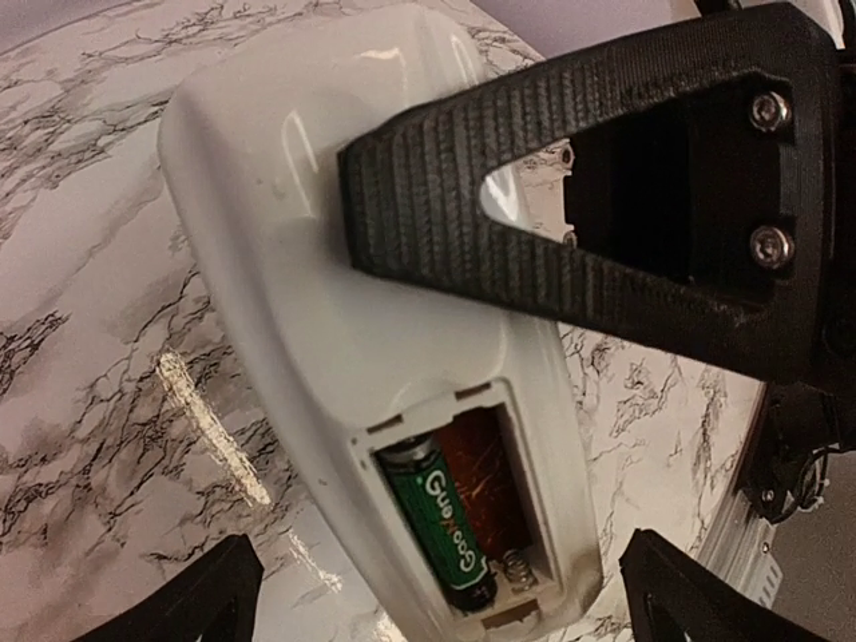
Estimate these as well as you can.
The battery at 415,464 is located 41 mm from the end effector's fingertips.
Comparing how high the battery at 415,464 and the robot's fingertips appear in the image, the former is higher.
